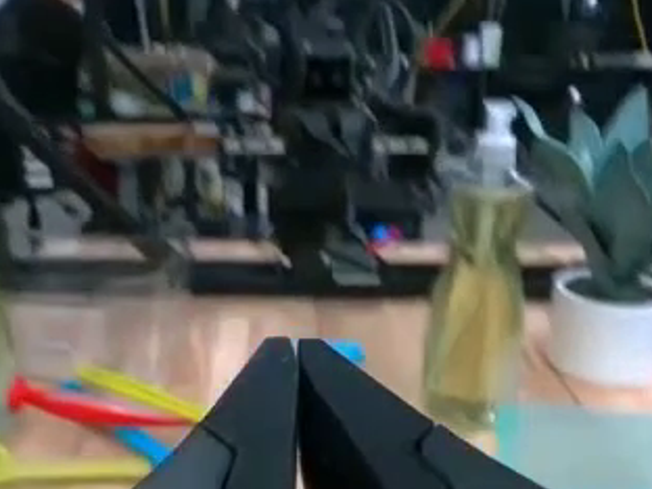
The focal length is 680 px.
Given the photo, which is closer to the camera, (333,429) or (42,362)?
(333,429)

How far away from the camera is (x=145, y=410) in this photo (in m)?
0.502

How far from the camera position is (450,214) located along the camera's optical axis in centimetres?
52.4

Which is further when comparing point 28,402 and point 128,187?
point 128,187

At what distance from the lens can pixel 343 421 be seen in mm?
78

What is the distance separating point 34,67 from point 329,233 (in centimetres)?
143.6

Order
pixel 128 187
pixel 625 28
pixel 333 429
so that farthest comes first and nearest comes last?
pixel 625 28 > pixel 128 187 > pixel 333 429

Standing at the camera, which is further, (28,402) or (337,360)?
(28,402)

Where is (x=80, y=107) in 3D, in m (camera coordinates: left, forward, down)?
(0.716, 1.925, -0.399)

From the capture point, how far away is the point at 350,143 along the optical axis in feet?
1.949

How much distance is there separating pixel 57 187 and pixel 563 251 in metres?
0.649

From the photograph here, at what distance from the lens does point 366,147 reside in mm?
594

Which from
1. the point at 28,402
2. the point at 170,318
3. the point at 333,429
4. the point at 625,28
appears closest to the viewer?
the point at 333,429

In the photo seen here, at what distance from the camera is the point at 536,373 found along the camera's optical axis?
0.636 metres

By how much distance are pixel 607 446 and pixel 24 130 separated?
63.1 centimetres

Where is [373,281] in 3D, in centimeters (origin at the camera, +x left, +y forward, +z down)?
(-5.1, 78.8, 4.2)

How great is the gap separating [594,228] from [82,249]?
54.0 centimetres

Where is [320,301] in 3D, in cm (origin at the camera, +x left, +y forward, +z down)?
(0.8, 77.2, 6.5)

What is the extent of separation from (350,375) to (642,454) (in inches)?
17.30

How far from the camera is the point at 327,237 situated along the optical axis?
78.4 cm

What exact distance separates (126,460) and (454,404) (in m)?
0.257

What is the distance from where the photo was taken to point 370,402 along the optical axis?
82mm

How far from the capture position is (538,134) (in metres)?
0.612
